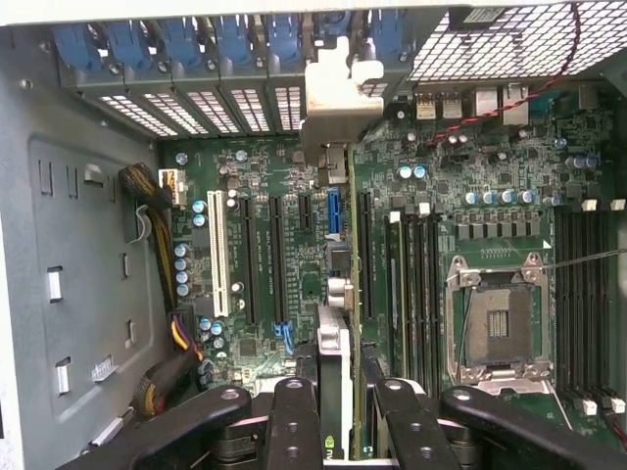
<question>how far away is the motherboard seen at <285, 245> from the camera in this shot
Tell me briefly.</question>
<answer>I'd say 27.3 cm.</answer>
<question>Need depth of the empty CPU socket seen at <499, 323> from the camera. Tell me briefly.</question>
<answer>Looks like 27.9 cm.</answer>
<question>Measure the width of the empty CPU socket seen at <499, 323> from the image. Tell me briefly.</question>
<answer>7.6 cm or so.</answer>
